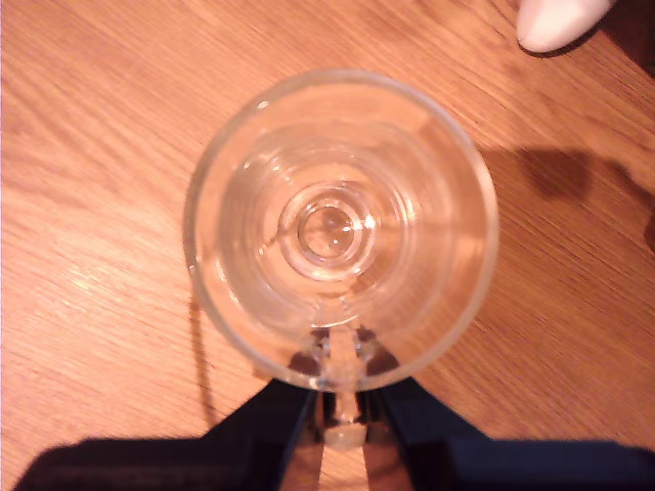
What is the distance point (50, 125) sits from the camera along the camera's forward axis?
19.6cm

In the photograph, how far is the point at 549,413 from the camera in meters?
0.220

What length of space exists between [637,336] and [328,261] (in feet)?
0.569

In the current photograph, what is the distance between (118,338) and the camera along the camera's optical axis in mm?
199

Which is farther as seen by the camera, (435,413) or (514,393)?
(514,393)

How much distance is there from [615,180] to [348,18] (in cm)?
14.7

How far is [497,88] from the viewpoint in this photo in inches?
8.56

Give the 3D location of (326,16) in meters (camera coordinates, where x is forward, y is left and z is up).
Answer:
(0.208, 0.003, 0.102)

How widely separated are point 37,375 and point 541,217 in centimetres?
23.3

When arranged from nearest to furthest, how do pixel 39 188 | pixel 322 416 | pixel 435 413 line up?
1. pixel 435 413
2. pixel 322 416
3. pixel 39 188

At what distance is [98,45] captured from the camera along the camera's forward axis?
0.198 m

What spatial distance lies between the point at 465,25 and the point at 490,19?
1.3cm

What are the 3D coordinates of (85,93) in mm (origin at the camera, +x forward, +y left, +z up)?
(198, 105, 64)

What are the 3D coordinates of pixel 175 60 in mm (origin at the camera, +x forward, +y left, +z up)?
(201, 68, 80)

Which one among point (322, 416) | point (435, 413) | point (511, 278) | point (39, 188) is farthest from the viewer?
point (511, 278)

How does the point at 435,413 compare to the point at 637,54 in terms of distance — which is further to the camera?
the point at 637,54

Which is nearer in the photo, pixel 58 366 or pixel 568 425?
pixel 58 366

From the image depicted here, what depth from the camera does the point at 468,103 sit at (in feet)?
0.708

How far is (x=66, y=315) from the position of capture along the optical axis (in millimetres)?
197

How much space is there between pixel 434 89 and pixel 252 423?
0.178 metres

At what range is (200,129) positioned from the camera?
20.3cm

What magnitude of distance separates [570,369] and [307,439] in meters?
0.175

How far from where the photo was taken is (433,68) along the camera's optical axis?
214 mm
